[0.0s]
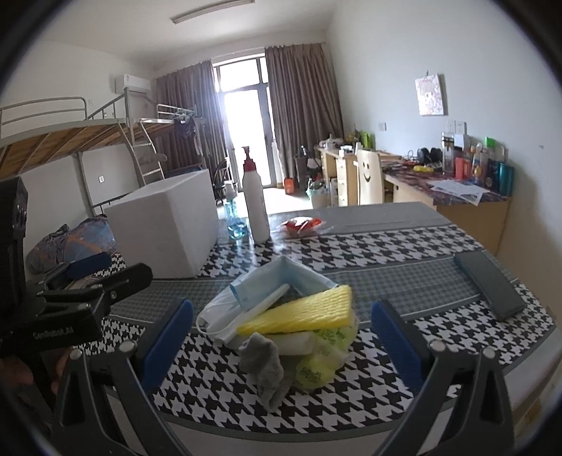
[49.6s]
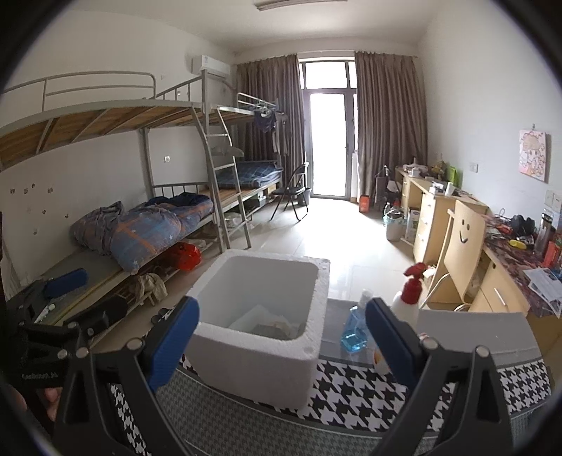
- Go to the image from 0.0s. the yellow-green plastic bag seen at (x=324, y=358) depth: 16 centimetres
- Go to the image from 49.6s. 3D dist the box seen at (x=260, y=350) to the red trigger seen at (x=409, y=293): 19 centimetres
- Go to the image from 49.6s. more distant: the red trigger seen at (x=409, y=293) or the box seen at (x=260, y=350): the red trigger
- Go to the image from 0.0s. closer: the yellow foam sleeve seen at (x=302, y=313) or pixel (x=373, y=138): the yellow foam sleeve seen at (x=302, y=313)
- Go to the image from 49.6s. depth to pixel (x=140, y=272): 150 centimetres
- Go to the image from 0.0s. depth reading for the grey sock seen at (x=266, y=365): 14 centimetres
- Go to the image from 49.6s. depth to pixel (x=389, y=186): 270 centimetres
